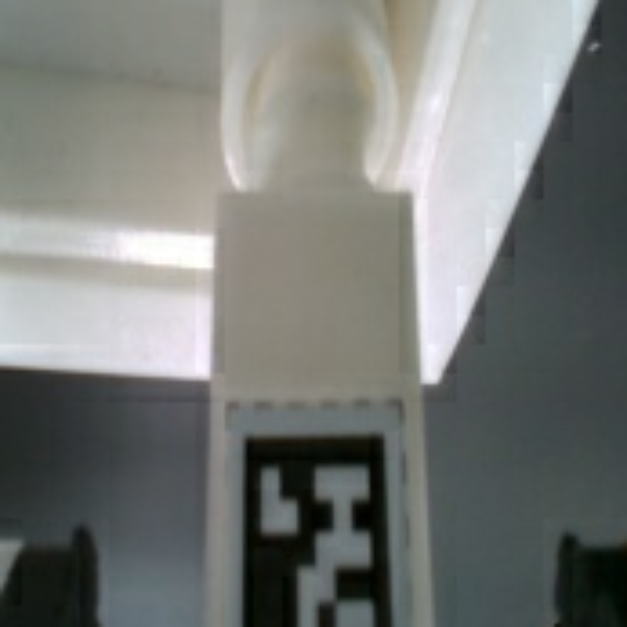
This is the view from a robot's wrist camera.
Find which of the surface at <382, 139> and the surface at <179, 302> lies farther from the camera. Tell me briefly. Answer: The surface at <179, 302>.
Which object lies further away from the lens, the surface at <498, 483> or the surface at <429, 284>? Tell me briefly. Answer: The surface at <498, 483> sits farther back.
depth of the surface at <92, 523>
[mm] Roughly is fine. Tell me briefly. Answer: I'd say 238 millimeters.
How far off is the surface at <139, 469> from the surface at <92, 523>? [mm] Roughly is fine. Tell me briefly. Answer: About 35 millimeters.
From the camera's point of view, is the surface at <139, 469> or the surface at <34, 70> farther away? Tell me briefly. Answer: Looks like the surface at <139, 469>.
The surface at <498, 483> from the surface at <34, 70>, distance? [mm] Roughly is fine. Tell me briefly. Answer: About 201 millimeters apart.
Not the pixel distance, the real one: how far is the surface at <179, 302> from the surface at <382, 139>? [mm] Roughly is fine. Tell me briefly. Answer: Roughly 52 millimeters in a straight line.
